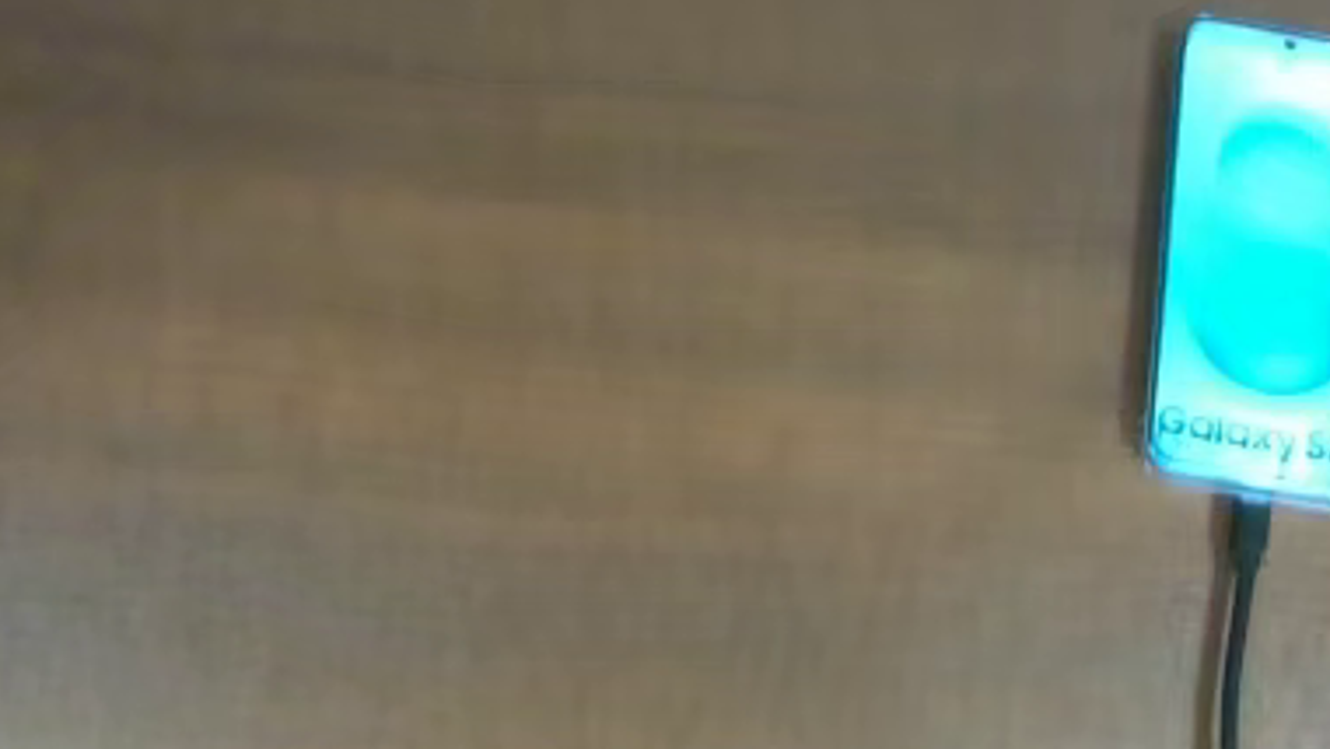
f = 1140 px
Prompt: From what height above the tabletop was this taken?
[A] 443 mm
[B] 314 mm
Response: [B]

